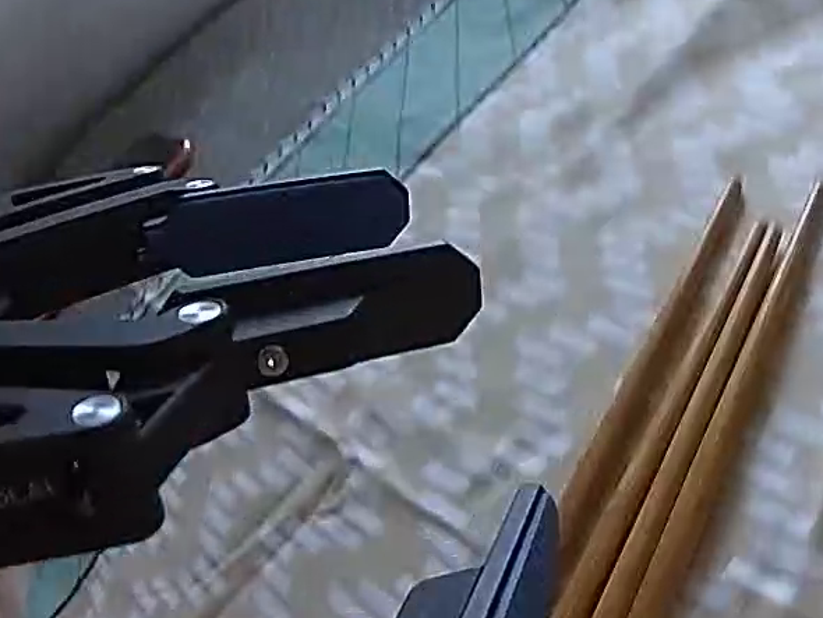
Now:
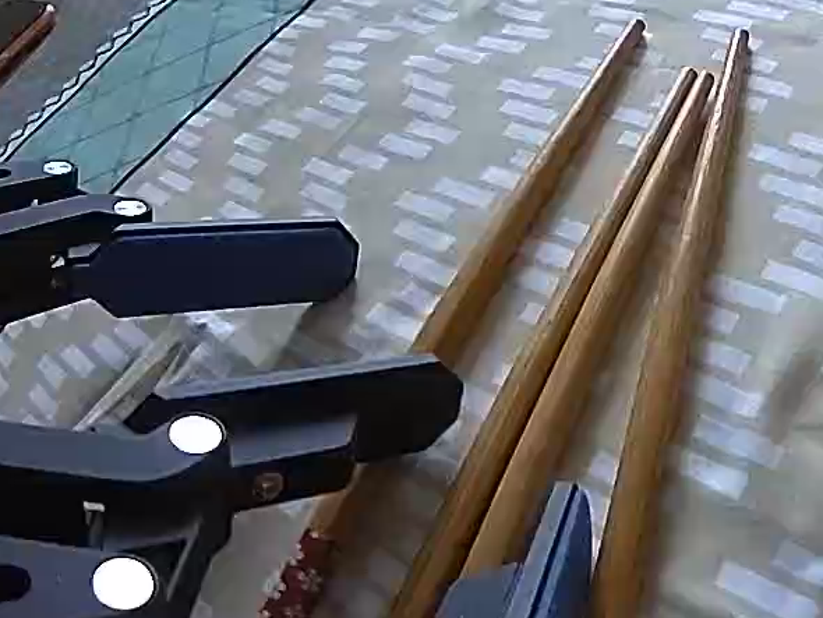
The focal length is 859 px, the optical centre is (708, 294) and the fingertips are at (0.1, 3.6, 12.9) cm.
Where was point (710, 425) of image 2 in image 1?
[768, 542]
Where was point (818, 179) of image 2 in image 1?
out of view
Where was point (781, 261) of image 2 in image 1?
out of view
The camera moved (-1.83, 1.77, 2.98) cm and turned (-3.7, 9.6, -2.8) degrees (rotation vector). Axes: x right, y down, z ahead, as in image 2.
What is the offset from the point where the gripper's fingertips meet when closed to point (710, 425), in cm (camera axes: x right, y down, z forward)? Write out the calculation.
Match in image 1: (768, 542)
Lens distortion: small
With the camera's turn undone = (768, 542) rotated by (3.7, -9.6, 2.8) degrees = (613, 483)
Shift in x = 613 - 710 = -97 px
Pixels from centre = 613 - 708 = -95 px
Depth = (focal length * move right - pixels from centre * move ahead) / shift = (859 * (-1.83) - (-95) * 2.98) / (-97) = (-1571.97 - (-283.1)) / (-97) = -1288.87 / (-97) = 13.3 cm
Right of the camera = (x - centre x) * depth / focal length = (710 - 708) * 13.3 / 859 = 0.0 cm
Down from the camera = (y - centre y) * depth / focal length = (425 - 294) * 13.3 / 859 = 2.0 cm
Offset = (right, down, depth) - fingertips = (0.0, 2.0, 13.3) - (0.1, 3.6, 12.9) = (-0.1, -1.6, 0.4) cm
Is that point where the fingertips would close? maybe
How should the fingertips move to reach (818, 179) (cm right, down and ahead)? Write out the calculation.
Match in image 1: out of view, so can't triangulate
Depth: about 17.3 cm
Right of the camera = (x - centre x) * depth / focal length = (818 - 708) * 17.3 / 859 = 2.2 cm
Down from the camera = (y - centre y) * depth / focal length = (179 - 294) * 17.3 / 859 = -2.3 cm
Offset = (right, down, depth) - fingertips = (2.2, -2.3, 17.3) - (0.1, 3.6, 12.9) = (2.1, -5.9, 4.4) cm
Is that point where the fingertips would close? no
